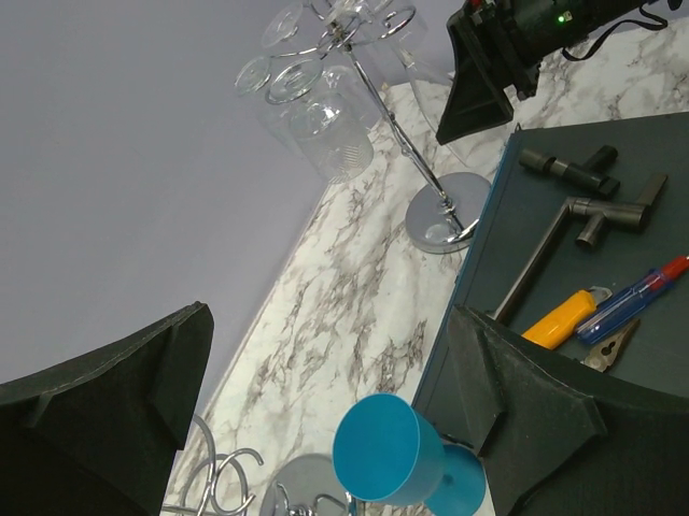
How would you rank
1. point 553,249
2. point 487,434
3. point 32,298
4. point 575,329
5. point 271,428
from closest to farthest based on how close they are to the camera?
point 487,434
point 575,329
point 553,249
point 32,298
point 271,428

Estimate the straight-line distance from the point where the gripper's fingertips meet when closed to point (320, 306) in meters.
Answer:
0.564

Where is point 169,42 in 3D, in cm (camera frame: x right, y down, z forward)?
(-27.1, -33.5, 63.3)

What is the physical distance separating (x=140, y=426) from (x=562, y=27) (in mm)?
386

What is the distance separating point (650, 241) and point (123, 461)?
0.502 meters

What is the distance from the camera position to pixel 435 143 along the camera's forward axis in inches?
30.74

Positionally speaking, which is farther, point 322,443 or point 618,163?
point 322,443

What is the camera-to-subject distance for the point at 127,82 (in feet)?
1.949

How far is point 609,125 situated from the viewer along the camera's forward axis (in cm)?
53.7

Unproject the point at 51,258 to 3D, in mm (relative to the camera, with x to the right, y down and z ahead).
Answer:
(-388, -6, 545)

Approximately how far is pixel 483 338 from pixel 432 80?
0.366 meters

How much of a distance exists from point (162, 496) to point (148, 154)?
24.02 inches

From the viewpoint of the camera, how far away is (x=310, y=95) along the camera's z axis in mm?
395

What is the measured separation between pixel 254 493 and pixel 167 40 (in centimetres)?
66.9

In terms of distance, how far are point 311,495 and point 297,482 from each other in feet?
0.091

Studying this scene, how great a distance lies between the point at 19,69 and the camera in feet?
1.654

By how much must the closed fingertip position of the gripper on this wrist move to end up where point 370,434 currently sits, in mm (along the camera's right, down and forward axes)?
(28, 139, 238)

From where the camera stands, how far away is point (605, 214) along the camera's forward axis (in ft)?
1.491

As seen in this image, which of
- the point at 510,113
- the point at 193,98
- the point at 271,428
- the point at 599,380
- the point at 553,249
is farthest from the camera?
the point at 193,98

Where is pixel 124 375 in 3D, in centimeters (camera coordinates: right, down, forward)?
(-5.0, 2.5, 9.4)

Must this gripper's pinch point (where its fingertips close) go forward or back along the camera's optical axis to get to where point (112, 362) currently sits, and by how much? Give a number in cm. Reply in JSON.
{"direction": "back", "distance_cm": 5.7}

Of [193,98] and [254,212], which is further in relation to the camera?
[254,212]

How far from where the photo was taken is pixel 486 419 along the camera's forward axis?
4.57 inches

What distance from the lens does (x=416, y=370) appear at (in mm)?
548

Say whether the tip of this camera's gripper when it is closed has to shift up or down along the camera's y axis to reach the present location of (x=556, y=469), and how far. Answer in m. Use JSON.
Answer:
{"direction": "down", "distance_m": 0.019}

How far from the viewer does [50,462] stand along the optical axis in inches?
2.81

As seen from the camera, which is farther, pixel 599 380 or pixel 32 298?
pixel 32 298
